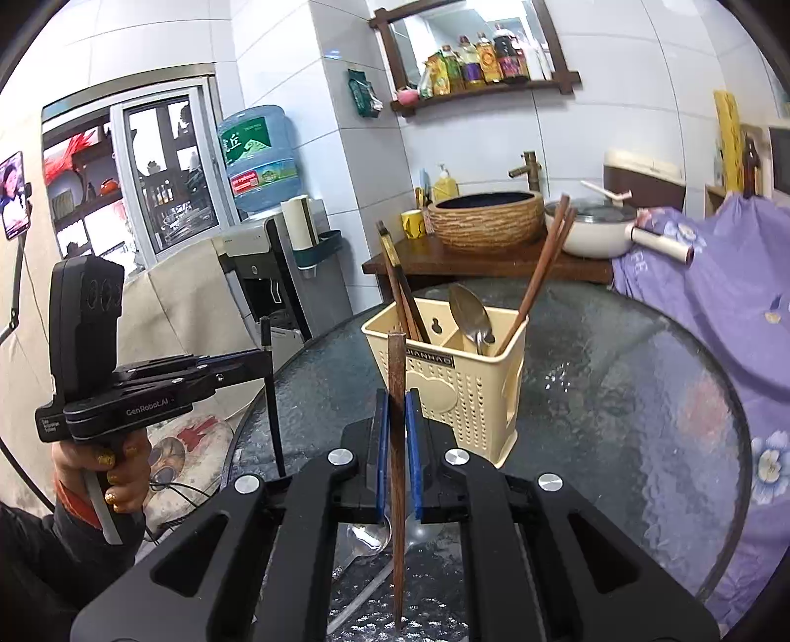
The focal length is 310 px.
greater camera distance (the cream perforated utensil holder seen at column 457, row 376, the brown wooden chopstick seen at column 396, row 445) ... cream perforated utensil holder
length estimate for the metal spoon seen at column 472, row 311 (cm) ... 7
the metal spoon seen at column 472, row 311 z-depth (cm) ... 28
